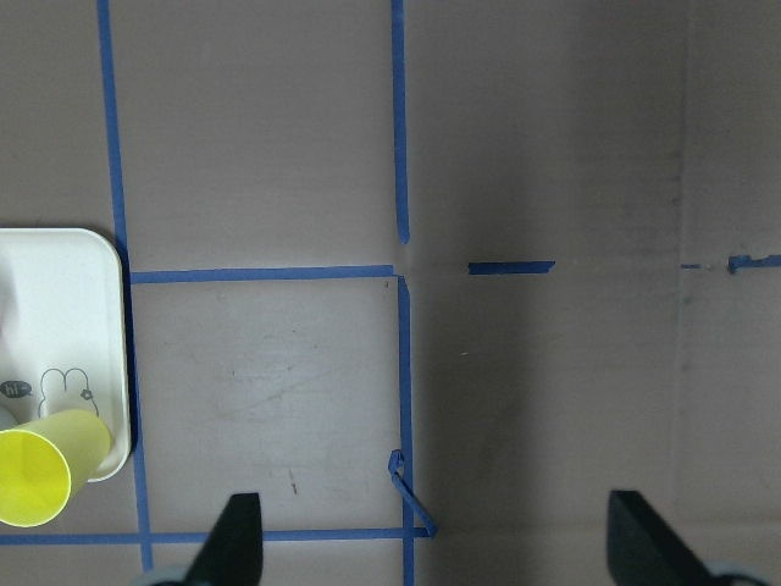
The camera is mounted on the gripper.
Q1. hmm, the yellow plastic cup at pixel [44, 479]... left of my hand or right?
(a) right
(b) left
A1. b

Q2. How far away along the pointing direction is the yellow plastic cup at pixel [44, 479] from the gripper fingertips?
(a) 0.54 m
(b) 0.30 m
A2. b

